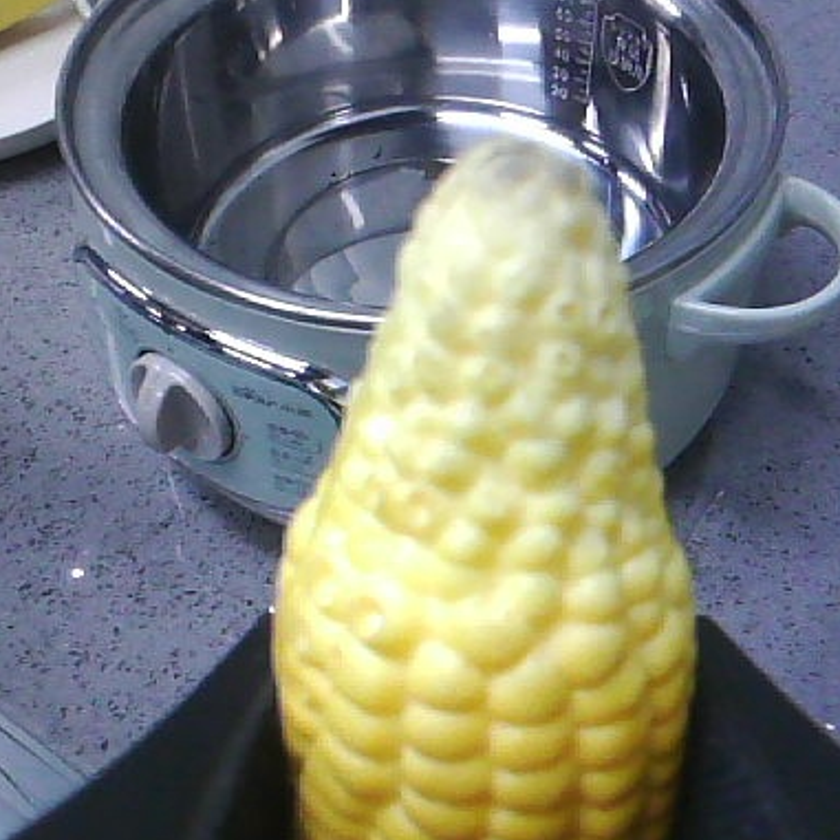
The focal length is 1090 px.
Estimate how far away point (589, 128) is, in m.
0.443
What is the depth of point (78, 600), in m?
0.377
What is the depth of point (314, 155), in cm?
46.0
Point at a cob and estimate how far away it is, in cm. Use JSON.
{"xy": [483, 589], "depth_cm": 8.7}
